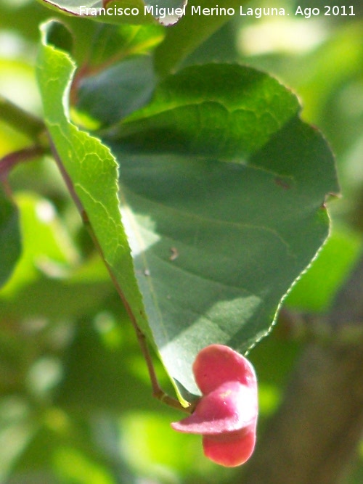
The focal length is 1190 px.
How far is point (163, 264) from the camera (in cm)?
15.4
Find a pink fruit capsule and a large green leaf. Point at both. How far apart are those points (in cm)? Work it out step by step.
Pink fruit capsule: at (223, 405), depth ≈ 12.7 cm
Large green leaf: at (198, 204), depth ≈ 16.6 cm
Difference in the image plane ≈ 2.3 cm
Depth difference = 16.6 − 12.7 = 3.9 cm
Total distance = √(difference in the image plane² + depth difference²) = √(2.3² + 3.9²) = 4.5 cm
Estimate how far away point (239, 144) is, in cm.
17.0
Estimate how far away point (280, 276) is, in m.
0.150
